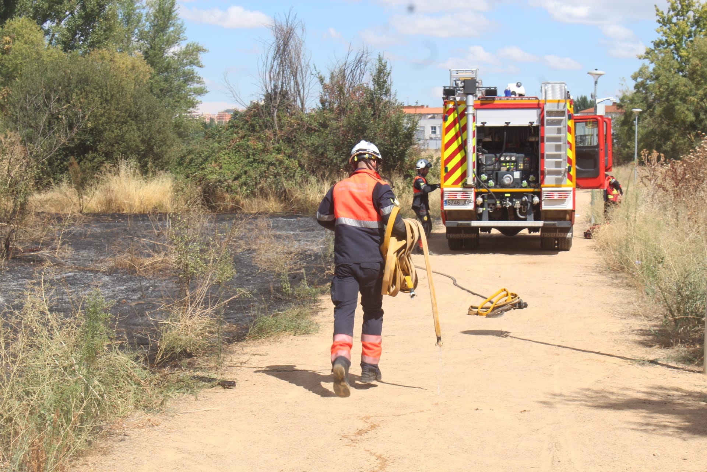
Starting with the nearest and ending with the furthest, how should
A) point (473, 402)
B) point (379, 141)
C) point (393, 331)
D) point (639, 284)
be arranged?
point (473, 402) < point (393, 331) < point (639, 284) < point (379, 141)

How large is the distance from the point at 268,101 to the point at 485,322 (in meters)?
17.8

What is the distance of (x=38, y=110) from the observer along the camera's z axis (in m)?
19.1

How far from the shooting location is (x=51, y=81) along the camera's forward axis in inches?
779

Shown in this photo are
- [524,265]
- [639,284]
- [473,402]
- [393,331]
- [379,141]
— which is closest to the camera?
[473,402]

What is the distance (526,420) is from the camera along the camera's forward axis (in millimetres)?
4723

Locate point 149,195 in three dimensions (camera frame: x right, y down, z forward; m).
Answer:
(-5.20, -1.02, 18.73)

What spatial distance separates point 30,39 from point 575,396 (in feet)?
101

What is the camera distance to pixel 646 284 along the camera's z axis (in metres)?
7.91

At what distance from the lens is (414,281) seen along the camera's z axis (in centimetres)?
565

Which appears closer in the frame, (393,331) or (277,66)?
(393,331)

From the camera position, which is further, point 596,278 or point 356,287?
point 596,278

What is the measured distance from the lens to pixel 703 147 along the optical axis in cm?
1268

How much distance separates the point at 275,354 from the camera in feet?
21.8

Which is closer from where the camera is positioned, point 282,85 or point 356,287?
point 356,287

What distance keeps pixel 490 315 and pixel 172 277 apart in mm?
4672

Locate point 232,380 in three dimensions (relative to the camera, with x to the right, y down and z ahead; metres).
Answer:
(-0.92, 1.10, 5.61)

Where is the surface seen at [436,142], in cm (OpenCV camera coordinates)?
(861, -972, 7619)

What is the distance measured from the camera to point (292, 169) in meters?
20.8

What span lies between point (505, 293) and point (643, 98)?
159 ft

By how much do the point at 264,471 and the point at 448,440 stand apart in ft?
3.71

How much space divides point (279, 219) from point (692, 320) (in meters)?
12.3

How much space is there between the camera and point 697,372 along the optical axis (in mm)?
5707
